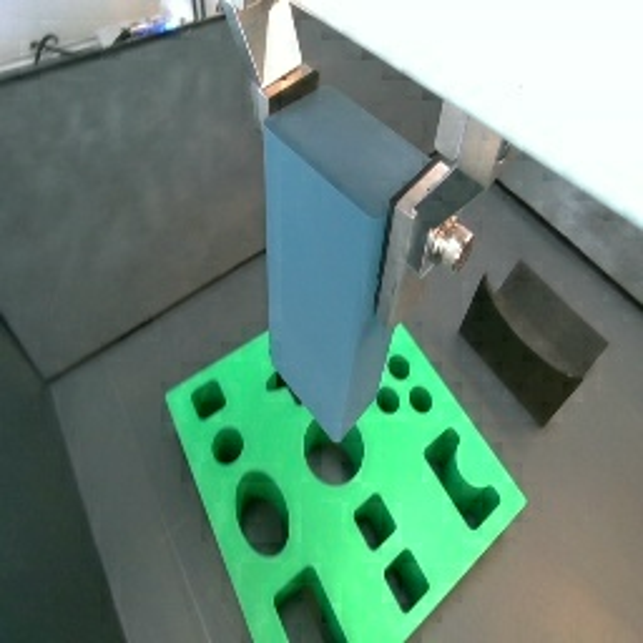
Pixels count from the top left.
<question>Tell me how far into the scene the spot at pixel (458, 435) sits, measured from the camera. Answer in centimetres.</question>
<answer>approximately 35.5cm</answer>
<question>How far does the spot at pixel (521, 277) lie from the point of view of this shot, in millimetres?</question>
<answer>approximately 487mm</answer>
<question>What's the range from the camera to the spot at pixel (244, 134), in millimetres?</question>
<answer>approximately 485mm</answer>
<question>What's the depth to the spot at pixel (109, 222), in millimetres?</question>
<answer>approximately 421mm</answer>
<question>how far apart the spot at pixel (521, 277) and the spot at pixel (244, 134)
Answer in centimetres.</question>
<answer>approximately 36.8cm</answer>
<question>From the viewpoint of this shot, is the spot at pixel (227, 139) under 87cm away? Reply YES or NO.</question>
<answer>YES</answer>
